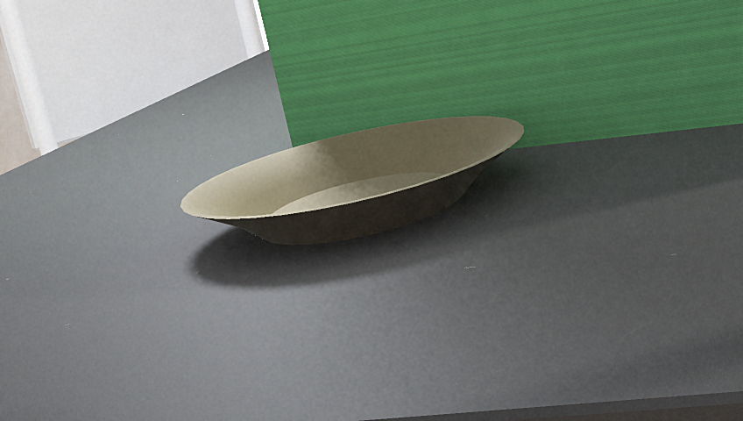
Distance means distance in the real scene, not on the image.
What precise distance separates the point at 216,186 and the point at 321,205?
50 mm

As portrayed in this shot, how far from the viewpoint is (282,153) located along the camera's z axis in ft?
1.919

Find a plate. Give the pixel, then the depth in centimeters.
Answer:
(355, 178), 57.0 centimeters

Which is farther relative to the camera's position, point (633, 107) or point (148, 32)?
point (148, 32)

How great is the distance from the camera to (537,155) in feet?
1.825

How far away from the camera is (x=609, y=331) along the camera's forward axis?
1.094 feet

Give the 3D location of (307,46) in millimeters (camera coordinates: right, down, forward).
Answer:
(-31, -81, 614)

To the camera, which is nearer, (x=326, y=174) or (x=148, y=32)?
(x=326, y=174)

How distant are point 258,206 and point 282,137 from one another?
0.217 meters

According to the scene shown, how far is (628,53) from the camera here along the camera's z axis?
0.543 meters

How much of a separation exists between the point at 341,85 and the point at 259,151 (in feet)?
0.419

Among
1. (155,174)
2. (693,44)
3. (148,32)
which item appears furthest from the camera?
(148,32)

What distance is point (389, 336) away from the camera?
14.48 inches

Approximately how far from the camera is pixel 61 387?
15.30 inches

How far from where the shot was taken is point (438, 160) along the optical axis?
1.824 ft

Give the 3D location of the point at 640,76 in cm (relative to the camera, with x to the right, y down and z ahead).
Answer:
(11.8, -5.9, 54.4)

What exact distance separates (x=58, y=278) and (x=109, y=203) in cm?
14.7

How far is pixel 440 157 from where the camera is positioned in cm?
55.7
